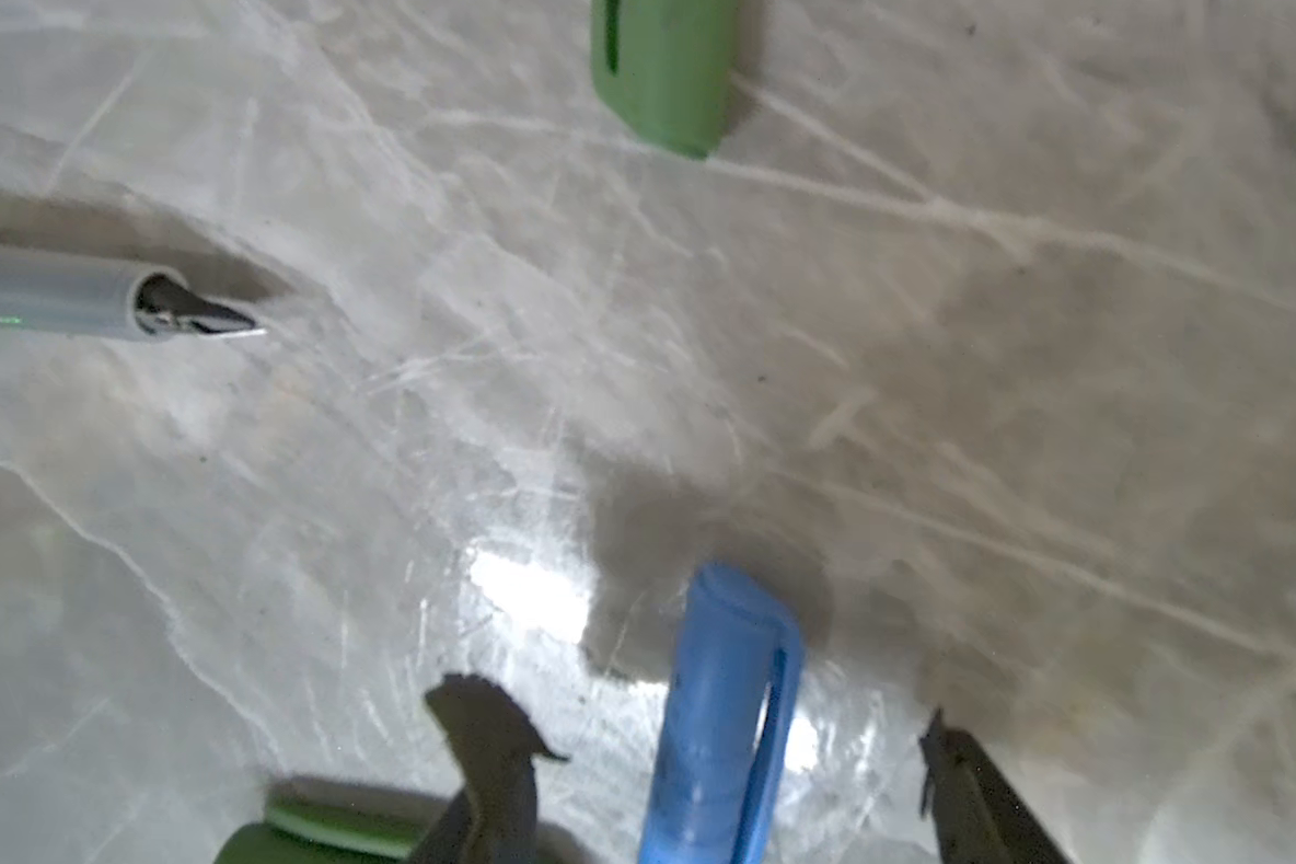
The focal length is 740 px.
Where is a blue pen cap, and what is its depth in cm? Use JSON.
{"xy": [740, 638], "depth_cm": 9.7}
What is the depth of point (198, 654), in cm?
11.9
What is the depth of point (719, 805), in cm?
10.0
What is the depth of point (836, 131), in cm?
9.0
